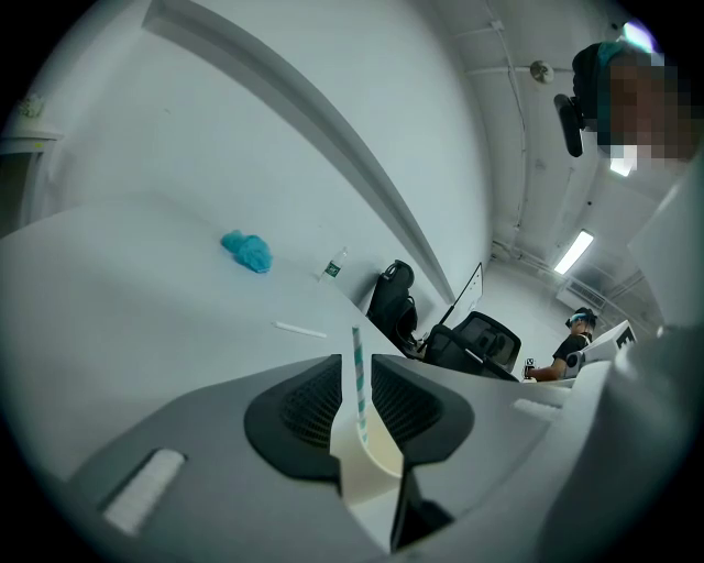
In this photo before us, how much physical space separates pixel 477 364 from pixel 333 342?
646mm

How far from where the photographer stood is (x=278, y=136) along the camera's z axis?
1.990ft

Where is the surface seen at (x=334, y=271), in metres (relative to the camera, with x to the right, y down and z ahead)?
(-0.092, -0.045, 0.828)

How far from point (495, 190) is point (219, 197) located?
338.1 centimetres

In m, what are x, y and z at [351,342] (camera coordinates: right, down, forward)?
(-0.005, 0.176, 0.448)

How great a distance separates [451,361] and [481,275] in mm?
1618

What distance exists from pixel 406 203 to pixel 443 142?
2.247ft

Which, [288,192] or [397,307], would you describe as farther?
[397,307]

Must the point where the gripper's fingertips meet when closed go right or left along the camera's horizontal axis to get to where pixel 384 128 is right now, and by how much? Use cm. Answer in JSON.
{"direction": "right", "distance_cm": 16.8}

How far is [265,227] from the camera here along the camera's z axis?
0.787m

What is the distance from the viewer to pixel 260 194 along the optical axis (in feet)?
2.280

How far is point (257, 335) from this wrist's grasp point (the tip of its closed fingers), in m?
0.219

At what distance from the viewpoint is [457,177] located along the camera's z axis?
4.307 ft

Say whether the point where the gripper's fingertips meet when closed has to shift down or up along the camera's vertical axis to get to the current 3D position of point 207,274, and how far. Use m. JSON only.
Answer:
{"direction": "up", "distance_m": 0.065}

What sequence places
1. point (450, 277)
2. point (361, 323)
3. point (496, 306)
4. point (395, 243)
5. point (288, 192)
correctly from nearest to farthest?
point (361, 323)
point (288, 192)
point (395, 243)
point (450, 277)
point (496, 306)

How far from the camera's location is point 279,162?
67.3cm

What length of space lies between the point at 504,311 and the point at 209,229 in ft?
16.703

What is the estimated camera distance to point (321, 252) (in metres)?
1.065

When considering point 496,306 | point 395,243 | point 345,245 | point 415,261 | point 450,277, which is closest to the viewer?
point 345,245

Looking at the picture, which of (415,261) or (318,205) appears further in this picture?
(415,261)

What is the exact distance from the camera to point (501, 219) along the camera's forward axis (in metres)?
2.407

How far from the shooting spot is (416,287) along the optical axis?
6.870ft

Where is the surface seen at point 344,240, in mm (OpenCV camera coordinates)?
(-58, -275, 1127)

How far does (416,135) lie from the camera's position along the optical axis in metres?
0.864

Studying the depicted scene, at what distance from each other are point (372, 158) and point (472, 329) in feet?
3.437

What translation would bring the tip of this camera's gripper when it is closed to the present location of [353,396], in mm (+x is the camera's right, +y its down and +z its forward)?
(-7, 150, 144)
